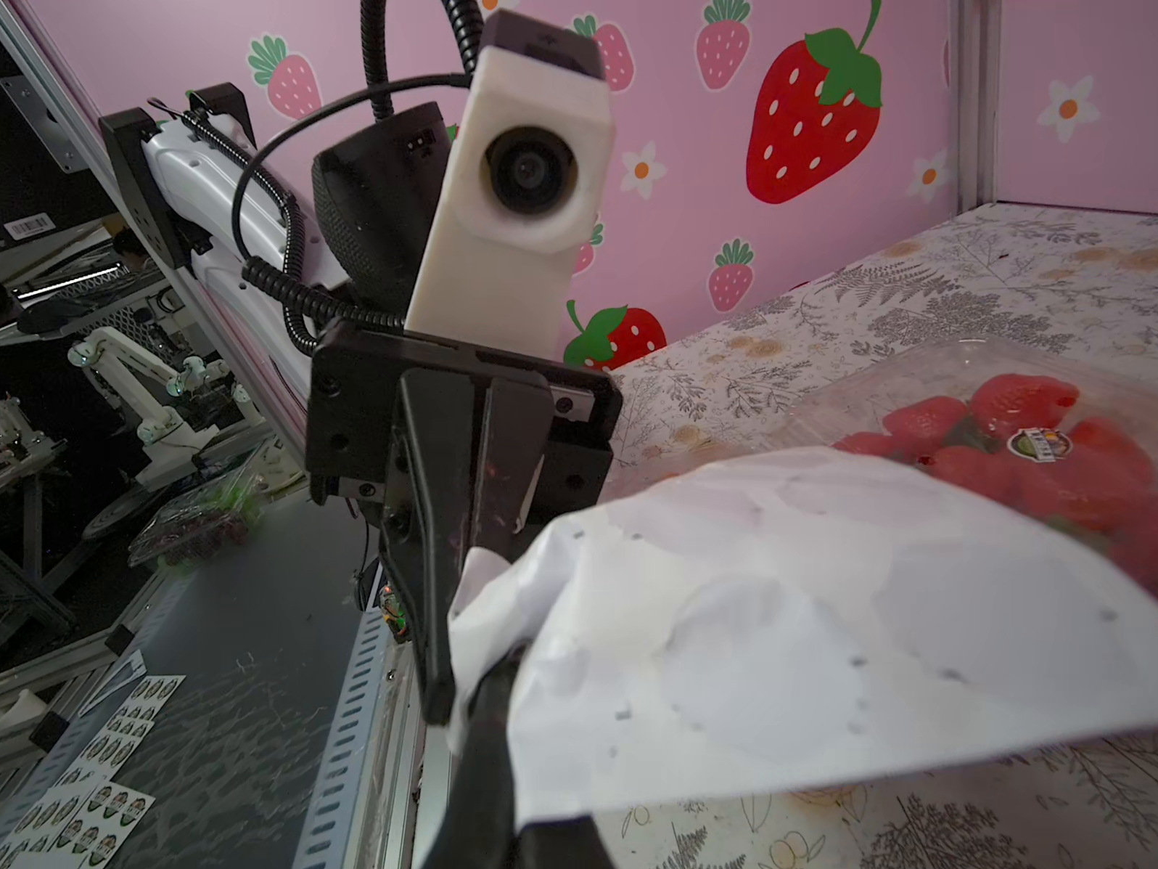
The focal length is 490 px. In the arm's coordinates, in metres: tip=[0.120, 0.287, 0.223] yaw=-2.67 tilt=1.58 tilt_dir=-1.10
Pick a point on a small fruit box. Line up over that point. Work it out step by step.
Small fruit box: at (1090, 449)
Where the gripper would land: (516, 705)
Offset right in the image ≈ 0.249 m
Offset up in the image ≈ 0.145 m
Image right, in the arm's axes = (cos(yaw), sin(yaw)) = (cos(-2.67), sin(-2.67)) = (-0.891, -0.454)
Image up, in the arm's axes = (-sin(yaw), cos(yaw)) = (0.454, -0.891)
Move = offset right * image right + offset up * image up = 0.249 * (-0.891, -0.454) + 0.145 * (0.454, -0.891) = (-0.156, -0.242) m
Target = tip + move = (0.120, 0.287) + (-0.156, -0.242) = (-0.036, 0.045) m
Distance to move = sqrt((-0.156)^2 + (-0.242)^2) = 0.288 m
Lined up before moving (within 0.02 m)? 0.288 >= 0.02, so no
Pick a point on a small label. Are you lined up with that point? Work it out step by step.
Small label: at (1037, 443)
Where the gripper would land: (516, 705)
Offset right in the image ≈ 0.226 m
Offset up in the image ≈ 0.146 m
Image right, in the arm's axes = (cos(yaw), sin(yaw)) = (cos(-2.67), sin(-2.67)) = (-0.891, -0.454)
Image up, in the arm's axes = (-sin(yaw), cos(yaw)) = (0.454, -0.891)
Move = offset right * image right + offset up * image up = 0.226 * (-0.891, -0.454) + 0.146 * (0.454, -0.891) = (-0.135, -0.233) m
Target = tip + move = (0.120, 0.287) + (-0.135, -0.233) = (-0.015, 0.054) m
Distance to move = sqrt((-0.135)^2 + (-0.233)^2) = 0.269 m
Lined up (within 0.02 m)? 0.269 >= 0.02, so no
